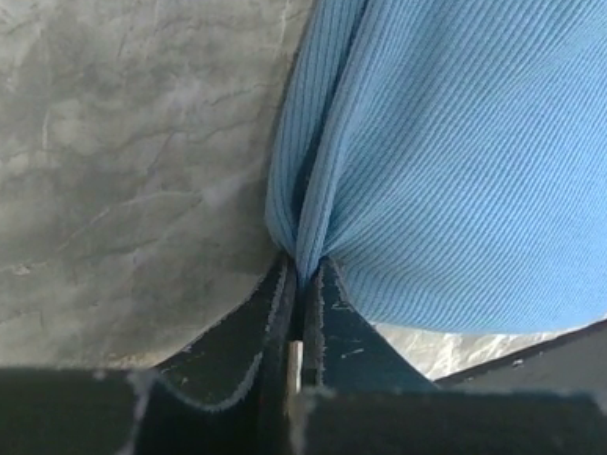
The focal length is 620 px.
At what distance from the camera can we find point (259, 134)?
12.8 centimetres

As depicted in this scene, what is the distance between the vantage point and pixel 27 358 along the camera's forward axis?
0.13 metres

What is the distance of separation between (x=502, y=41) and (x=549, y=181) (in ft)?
0.15

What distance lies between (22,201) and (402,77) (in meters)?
0.08

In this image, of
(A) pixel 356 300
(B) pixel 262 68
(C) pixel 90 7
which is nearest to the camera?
(C) pixel 90 7

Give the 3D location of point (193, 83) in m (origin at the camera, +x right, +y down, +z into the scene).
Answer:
(-0.021, -0.027, 0.115)

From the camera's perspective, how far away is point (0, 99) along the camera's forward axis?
0.10 meters

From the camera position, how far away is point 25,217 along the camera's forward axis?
115 mm

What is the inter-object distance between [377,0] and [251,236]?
0.195ft

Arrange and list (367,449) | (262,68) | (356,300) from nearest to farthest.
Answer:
(367,449), (262,68), (356,300)

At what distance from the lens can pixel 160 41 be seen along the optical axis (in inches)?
4.23

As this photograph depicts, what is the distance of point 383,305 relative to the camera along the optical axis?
0.518 feet

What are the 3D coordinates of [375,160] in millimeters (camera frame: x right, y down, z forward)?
(16, -15, 133)

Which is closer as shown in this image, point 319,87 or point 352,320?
point 352,320

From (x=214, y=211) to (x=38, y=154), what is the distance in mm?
38

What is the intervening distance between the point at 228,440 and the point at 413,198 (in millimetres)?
99

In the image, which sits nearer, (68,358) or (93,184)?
(93,184)

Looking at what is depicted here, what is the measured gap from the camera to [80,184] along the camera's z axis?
0.12 m

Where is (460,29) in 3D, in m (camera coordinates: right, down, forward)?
(0.032, -0.040, 0.121)

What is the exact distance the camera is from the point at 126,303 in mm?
137

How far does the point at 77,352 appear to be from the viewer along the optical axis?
0.456 ft

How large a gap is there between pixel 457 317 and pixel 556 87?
0.214 ft

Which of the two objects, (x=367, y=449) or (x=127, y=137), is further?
(x=127, y=137)
